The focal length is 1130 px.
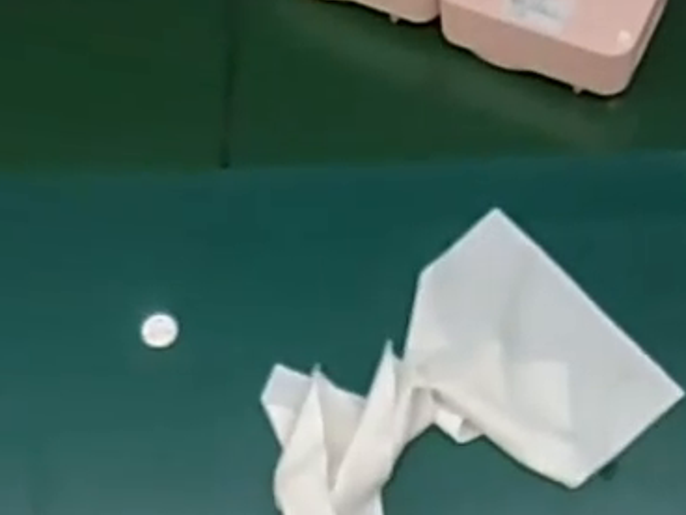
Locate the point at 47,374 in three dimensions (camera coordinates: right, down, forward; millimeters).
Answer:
(-168, 68, 664)

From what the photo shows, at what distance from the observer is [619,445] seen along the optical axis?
0.621 meters

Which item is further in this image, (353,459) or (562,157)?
(562,157)

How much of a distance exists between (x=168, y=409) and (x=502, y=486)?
19.6 centimetres

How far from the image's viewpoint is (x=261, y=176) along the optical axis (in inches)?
28.14

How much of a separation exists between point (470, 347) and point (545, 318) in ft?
0.154

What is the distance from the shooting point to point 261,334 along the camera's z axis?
672 millimetres

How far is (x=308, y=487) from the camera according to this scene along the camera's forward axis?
1.986 ft

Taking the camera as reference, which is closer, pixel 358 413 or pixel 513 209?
pixel 358 413

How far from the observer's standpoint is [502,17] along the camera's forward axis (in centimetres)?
69.3

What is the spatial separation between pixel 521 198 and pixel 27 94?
312mm

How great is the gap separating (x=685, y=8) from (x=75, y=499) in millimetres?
479

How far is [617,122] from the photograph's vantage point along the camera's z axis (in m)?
0.702

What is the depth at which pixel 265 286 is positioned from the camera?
0.687 m

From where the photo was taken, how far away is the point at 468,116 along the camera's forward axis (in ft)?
2.363

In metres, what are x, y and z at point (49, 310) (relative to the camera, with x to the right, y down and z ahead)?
(-0.169, 0.032, 0.678)

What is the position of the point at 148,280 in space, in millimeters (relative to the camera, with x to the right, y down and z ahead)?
(-114, 15, 686)

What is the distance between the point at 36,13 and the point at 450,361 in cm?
35.1

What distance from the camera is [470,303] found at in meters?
0.652

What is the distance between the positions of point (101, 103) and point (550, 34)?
27.9 cm
